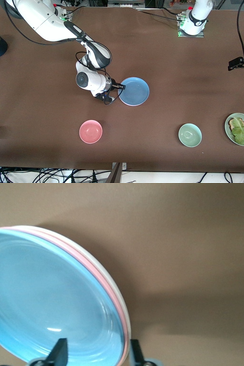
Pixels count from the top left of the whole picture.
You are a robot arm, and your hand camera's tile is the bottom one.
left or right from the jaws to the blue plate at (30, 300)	left
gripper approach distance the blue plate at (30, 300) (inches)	2
